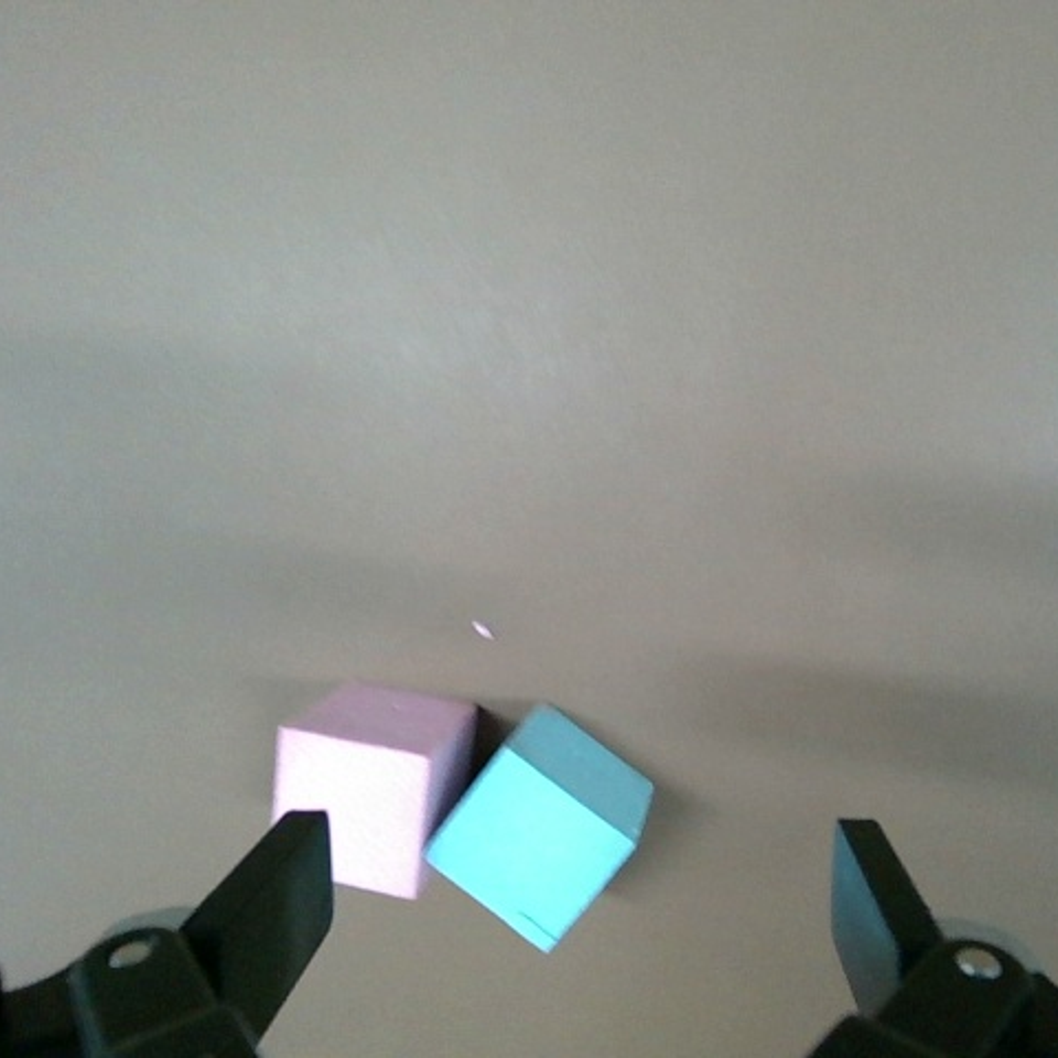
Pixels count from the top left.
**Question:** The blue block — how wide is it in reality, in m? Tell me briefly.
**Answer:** 0.063 m or so.

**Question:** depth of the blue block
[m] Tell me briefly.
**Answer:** Somewhere near 0.322 m.

